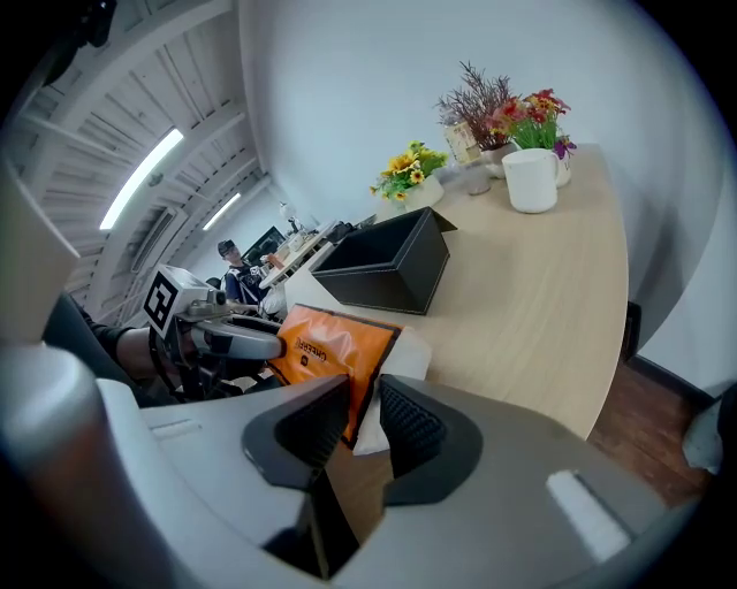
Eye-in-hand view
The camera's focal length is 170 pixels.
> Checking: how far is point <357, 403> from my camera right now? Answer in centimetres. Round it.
Approx. 10 centimetres.
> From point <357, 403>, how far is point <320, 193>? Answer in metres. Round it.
Approx. 2.88 metres.
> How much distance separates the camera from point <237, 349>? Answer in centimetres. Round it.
Approx. 15 centimetres.
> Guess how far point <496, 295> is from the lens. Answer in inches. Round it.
Approx. 7 inches.
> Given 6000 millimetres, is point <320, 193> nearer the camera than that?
Yep.
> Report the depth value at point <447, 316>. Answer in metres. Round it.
Approx. 0.20 metres.
